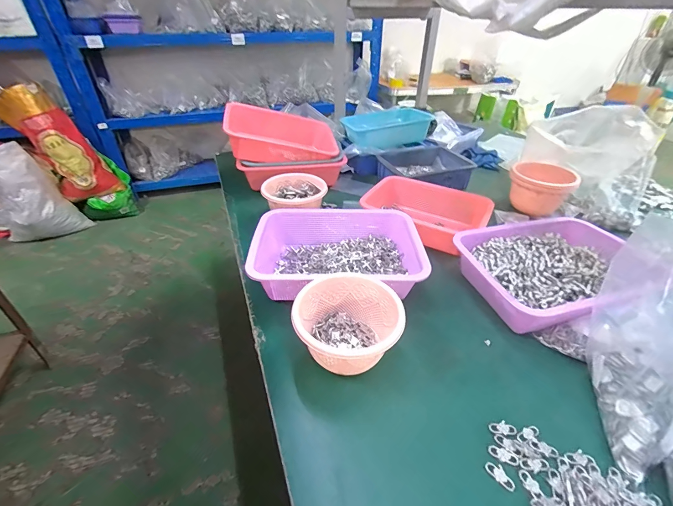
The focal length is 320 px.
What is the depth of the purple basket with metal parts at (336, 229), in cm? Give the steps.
Opposite edges: (245, 262), (430, 262)
True size ≈ 35.2 cm
Size in the image = 430 − 245 = 185 px
Depth = focal length × true size ÷ size in the image = 320 × 35.2 ÷ 185 = 60.9 cm
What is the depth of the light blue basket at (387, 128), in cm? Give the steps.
Opposite edges: (346, 135), (434, 119)
True size ≈ 29.0 cm
Size in the image = √((434 − 346)² + (135 − 119)²) = 89 px
Depth = focal length × true size ÷ size in the image = 320 × 29.0 ÷ 89 = 104.3 cm
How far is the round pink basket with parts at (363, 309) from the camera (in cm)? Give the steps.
Opposite edges: (291, 322), (406, 322)
True size ≈ 16.8 cm
Size in the image = 406 − 291 = 115 px
Depth = focal length × true size ÷ size in the image = 320 × 16.8 ÷ 115 = 46.7 cm
